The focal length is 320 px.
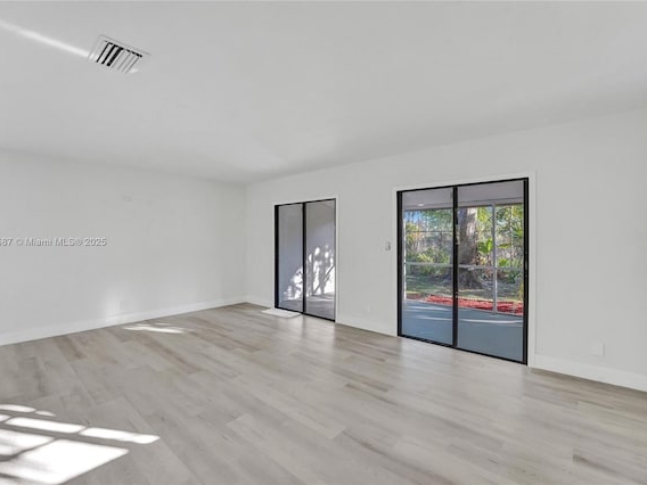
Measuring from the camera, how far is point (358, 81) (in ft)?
7.86

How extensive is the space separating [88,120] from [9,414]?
2.67 m

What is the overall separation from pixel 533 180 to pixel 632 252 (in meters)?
1.07

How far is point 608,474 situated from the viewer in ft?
6.06

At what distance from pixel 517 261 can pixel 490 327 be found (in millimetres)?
1155

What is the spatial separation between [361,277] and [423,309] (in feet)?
5.02

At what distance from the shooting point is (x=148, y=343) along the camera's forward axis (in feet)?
13.7

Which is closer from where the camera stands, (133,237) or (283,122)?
(283,122)

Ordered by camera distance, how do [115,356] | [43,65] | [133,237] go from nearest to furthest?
[43,65] → [115,356] → [133,237]

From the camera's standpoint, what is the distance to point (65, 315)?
4.61m

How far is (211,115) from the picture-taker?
305 cm

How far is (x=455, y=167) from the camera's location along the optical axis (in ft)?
13.0

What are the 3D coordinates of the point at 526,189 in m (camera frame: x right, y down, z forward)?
(2.24, -0.58, 3.47)

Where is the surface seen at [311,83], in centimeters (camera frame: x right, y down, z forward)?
(-9, -122, 243)

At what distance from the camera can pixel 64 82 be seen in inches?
94.7

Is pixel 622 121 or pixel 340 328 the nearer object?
pixel 622 121

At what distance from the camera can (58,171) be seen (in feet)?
15.0

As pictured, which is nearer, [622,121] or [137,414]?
[137,414]

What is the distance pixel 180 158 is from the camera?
183 inches

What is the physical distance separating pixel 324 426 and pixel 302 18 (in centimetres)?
265

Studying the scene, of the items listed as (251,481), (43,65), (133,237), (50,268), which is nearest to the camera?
(251,481)

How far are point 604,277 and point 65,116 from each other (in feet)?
17.8

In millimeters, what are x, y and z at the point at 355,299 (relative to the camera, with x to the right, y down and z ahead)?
(510, 905, 4971)
